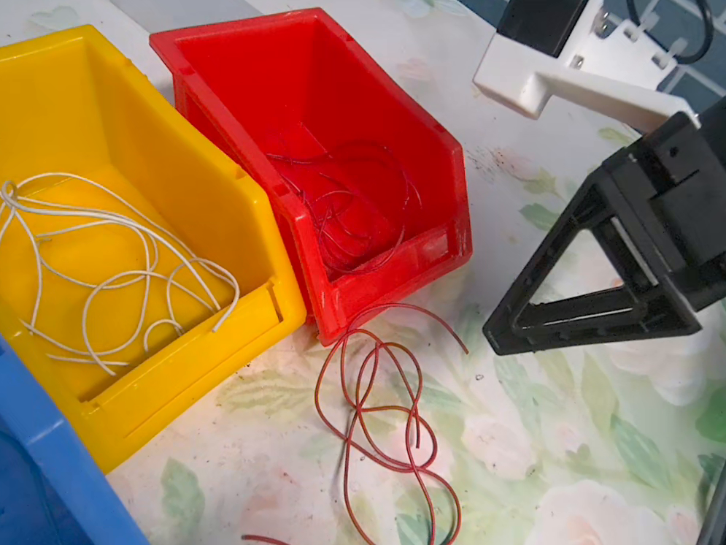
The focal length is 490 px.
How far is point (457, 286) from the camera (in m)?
0.330
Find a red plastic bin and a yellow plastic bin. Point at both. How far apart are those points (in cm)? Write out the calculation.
Red plastic bin: at (283, 90), depth ≈ 33.4 cm
Yellow plastic bin: at (44, 105), depth ≈ 25.6 cm
Gap across the image ≈ 11.8 cm
Depth gap = 33.4 − 25.6 = 7.8 cm
Straight-line distance = √(gap across the image² + depth gap²) = √(11.8² + 7.8²) = 14.1 cm
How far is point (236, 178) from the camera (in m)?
0.225
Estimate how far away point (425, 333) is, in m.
0.304
